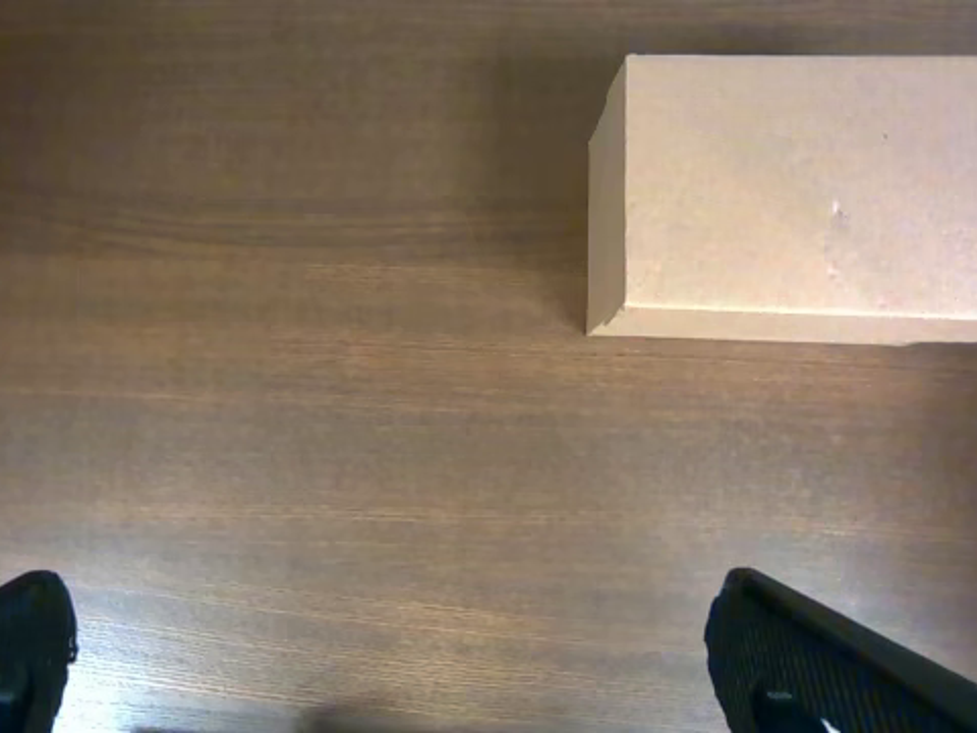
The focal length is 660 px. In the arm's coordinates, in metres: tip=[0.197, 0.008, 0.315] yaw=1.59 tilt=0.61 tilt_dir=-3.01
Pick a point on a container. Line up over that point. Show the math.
Container: pixel (819, 198)
Where the gripper would land: (443, 501)
Offset right in the image ≈ 0.187 m
Offset up in the image ≈ 0.153 m
Image right, in the arm's axes = (cos(yaw), sin(yaw)) = (cos(1.59), sin(1.59)) = (-0.019, 1.000)
Image up, in the arm's axes = (-sin(yaw), cos(yaw)) = (-1.000, -0.019)
Move = offset right · image right + offset up · image up = 0.187 · (-0.019, 1.000) + 0.153 · (-1.000, -0.019) = (-0.157, 0.184) m
New position = tip + move = (0.197, 0.008) + (-0.157, 0.184) = (0.040, 0.192) m
Distance to move = √((-0.157)² + 0.184²) = 0.242 m
Lined up before the move (within 0.02 m)? 0.242 ≥ 0.02, so no
